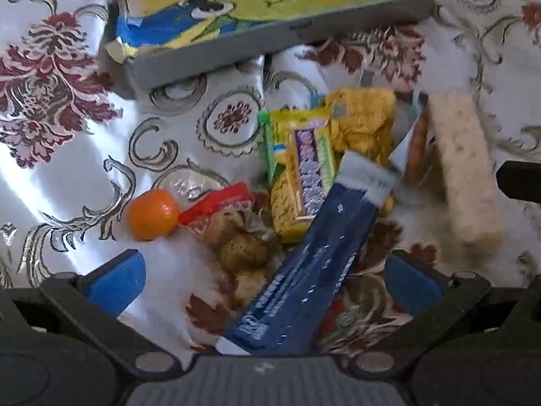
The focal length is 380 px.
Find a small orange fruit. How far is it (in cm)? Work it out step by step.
Position in the image: (154, 211)
Edges: (146, 192), (159, 237)
Span in the image = sqrt((159 - 146)**2 + (237 - 192)**2) = 47 px
Actual span ~ 3.3 cm
Distance = focal length * actual span / span in the image = 380 * 3.3 / 47 = 26.7 cm
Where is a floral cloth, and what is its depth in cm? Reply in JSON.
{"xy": [13, 156], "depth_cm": 25.5}
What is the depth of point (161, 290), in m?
0.219
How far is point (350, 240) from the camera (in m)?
0.228
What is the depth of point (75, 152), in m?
0.281
